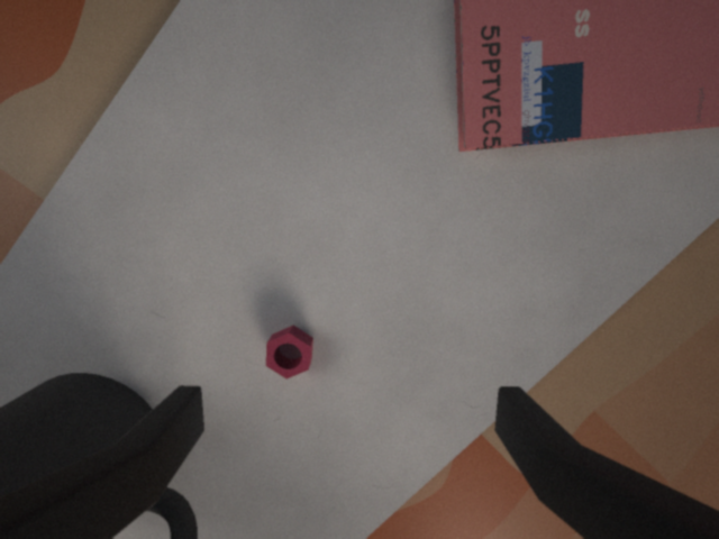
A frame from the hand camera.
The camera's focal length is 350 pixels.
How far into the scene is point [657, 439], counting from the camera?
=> 17.5 cm.
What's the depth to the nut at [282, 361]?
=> 16.1 cm.
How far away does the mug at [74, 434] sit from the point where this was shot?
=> 13.7 cm.
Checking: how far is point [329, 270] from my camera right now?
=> 15.6 cm.
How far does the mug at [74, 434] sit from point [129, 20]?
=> 16.5 cm.
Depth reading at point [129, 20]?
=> 13.9 cm.
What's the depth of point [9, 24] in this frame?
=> 14.0 cm.
